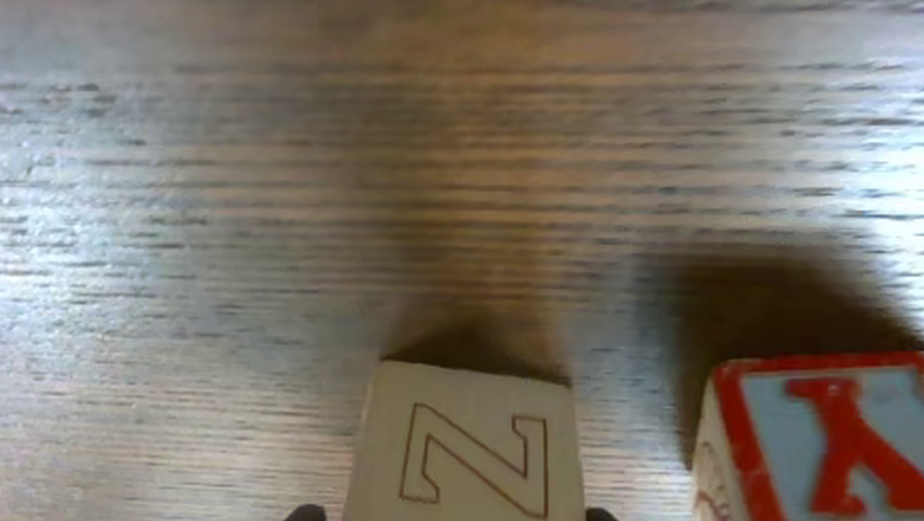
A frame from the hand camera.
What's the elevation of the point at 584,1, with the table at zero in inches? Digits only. 0.0
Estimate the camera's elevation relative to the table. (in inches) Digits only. 2.6
